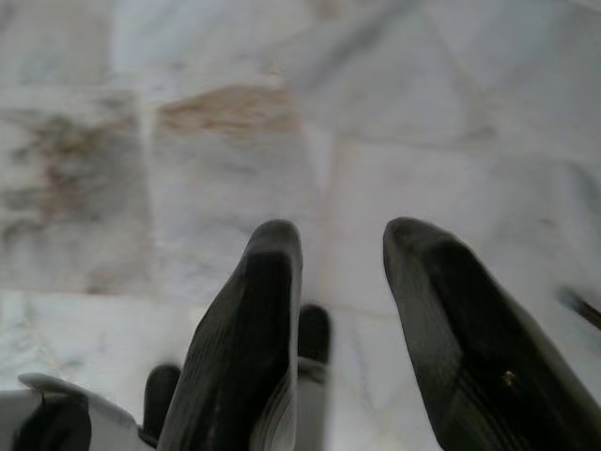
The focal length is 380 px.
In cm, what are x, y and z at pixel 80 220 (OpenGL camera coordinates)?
(-45.0, 0.7, -77.7)

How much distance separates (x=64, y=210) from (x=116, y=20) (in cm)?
46.9

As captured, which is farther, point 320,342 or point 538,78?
point 538,78

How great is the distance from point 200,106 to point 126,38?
0.27 metres

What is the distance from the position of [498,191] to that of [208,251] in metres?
0.61

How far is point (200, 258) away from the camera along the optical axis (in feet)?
2.32

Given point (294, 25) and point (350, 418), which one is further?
point (294, 25)

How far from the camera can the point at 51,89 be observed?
0.87m

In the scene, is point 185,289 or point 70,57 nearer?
point 185,289

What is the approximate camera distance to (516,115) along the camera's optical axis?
815 millimetres

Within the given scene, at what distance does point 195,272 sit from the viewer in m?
0.70

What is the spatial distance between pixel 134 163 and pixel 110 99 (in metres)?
0.18

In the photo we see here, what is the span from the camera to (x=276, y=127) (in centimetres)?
79.5

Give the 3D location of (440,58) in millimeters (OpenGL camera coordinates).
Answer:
(311, 362, -828)

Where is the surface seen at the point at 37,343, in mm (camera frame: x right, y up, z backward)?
(-488, -223, -705)

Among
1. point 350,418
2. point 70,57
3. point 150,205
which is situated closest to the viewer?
point 350,418

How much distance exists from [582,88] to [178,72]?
2.907 ft

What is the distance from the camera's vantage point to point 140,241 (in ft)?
2.42

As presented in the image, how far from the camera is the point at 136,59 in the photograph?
863 mm

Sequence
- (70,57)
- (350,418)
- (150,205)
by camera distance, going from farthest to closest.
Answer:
(70,57) → (150,205) → (350,418)

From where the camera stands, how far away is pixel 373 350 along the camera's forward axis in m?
0.65

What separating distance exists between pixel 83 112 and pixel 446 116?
0.81 metres

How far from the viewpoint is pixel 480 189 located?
798 millimetres
